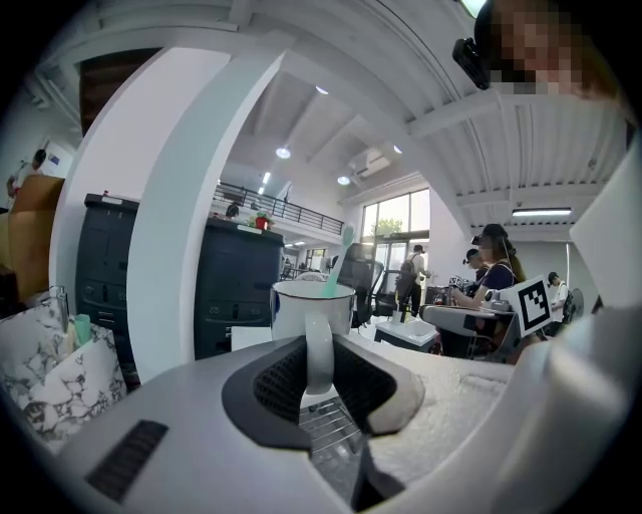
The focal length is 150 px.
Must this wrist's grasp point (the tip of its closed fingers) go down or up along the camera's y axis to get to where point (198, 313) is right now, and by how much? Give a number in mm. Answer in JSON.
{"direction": "down", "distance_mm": 240}

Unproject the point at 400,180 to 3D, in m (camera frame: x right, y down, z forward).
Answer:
(2.933, -2.804, 4.816)

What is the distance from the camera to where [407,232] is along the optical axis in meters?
5.158

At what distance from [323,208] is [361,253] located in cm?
578.4

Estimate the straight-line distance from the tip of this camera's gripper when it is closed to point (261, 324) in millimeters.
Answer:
891

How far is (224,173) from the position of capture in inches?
182.74

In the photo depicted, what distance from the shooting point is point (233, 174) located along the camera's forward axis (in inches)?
189.48

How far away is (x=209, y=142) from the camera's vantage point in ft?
1.335

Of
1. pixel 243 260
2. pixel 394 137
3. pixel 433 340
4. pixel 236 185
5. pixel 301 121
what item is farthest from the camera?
pixel 236 185

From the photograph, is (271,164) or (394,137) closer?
(394,137)

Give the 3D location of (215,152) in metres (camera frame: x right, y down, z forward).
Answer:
(-0.387, -0.386, 0.425)

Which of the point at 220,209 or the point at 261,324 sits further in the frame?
the point at 220,209

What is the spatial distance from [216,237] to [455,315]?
36.32 inches

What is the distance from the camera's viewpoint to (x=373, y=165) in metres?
5.049

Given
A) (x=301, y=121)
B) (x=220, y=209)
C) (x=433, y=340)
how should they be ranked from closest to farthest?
(x=433, y=340), (x=301, y=121), (x=220, y=209)

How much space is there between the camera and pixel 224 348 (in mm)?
692

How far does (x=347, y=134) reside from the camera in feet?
13.137

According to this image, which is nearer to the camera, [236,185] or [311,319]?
[311,319]

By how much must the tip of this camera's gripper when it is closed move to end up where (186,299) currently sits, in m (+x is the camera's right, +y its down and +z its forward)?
(-0.515, 0.108, 0.341)

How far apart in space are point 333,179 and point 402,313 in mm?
6642

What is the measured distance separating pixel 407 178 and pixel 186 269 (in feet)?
20.380

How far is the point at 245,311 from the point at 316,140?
18.479 feet

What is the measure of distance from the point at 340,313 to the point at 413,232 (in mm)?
5980

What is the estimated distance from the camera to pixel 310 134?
4.158m

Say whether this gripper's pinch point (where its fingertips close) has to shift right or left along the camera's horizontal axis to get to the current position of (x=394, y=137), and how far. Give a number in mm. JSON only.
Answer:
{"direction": "right", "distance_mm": 806}

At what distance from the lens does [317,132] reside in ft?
13.264

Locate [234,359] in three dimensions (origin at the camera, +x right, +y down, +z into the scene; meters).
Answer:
(-0.046, 0.055, 0.065)
